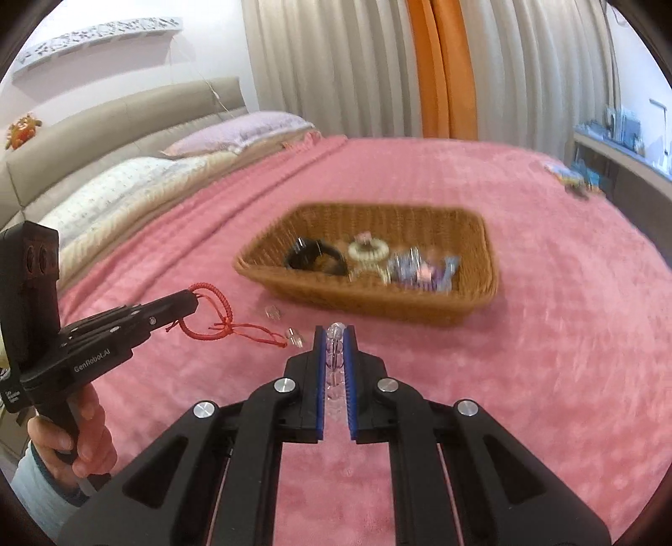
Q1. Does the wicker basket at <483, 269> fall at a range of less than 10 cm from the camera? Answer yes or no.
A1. no

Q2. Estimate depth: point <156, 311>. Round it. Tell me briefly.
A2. Roughly 14 cm from the viewpoint.

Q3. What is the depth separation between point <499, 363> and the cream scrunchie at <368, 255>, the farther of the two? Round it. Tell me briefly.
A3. Estimated 12 cm.

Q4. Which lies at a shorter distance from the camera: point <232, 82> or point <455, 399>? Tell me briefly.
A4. Closer: point <455, 399>

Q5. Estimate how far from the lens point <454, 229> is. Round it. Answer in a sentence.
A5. Point <454, 229> sits about 32 cm away.

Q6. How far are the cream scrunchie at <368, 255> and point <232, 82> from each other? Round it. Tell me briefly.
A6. Just about 180 cm.

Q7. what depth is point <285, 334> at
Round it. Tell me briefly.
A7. Somewhere near 27 cm.

